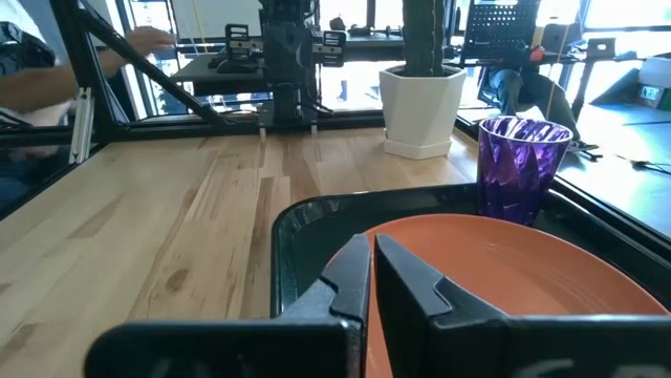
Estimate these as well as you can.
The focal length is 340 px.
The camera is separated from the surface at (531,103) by 289 cm.
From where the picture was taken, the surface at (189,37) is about 301 cm away.
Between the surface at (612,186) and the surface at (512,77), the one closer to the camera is the surface at (612,186).
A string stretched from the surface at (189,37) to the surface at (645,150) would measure 412 cm.
